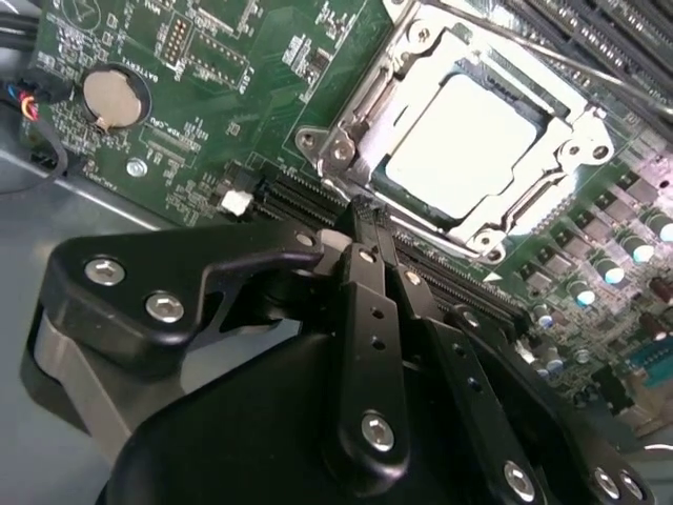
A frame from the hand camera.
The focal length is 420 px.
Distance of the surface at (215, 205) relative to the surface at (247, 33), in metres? 0.068 metres.
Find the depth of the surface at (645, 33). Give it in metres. 0.131 metres.
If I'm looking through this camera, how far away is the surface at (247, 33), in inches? 5.4 inches.
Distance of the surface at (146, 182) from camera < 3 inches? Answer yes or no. No.
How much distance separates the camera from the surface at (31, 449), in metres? 0.250 metres.
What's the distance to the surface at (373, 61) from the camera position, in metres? 0.138 metres.
